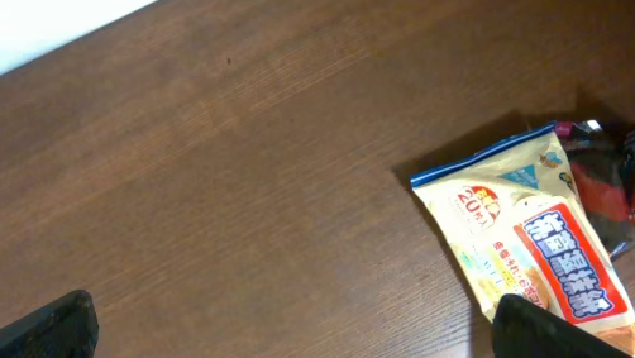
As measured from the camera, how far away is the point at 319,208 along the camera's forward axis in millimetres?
375

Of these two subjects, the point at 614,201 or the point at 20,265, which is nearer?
the point at 20,265

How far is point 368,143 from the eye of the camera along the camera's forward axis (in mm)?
388

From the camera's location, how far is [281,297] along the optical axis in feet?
1.184

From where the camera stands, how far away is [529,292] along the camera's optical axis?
340mm

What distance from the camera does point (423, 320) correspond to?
0.367 m

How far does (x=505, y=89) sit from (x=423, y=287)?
20.7 centimetres

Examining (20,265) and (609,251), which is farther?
(609,251)

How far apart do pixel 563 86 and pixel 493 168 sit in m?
0.126

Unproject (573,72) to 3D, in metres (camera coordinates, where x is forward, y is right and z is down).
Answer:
(0.414, 0.252, -0.105)

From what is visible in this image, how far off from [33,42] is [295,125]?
0.837 ft

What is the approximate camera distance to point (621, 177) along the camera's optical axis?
1.243 ft

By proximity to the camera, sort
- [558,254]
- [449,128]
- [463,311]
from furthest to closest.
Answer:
[449,128] > [463,311] > [558,254]

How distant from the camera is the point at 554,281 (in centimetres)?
33.6

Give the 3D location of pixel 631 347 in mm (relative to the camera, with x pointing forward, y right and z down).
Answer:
(318, 229, 123)

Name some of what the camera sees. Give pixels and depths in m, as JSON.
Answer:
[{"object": "yellow packet", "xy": [531, 254], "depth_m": 0.343}]

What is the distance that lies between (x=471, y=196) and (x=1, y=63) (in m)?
0.444

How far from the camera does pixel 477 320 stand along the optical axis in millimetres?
371
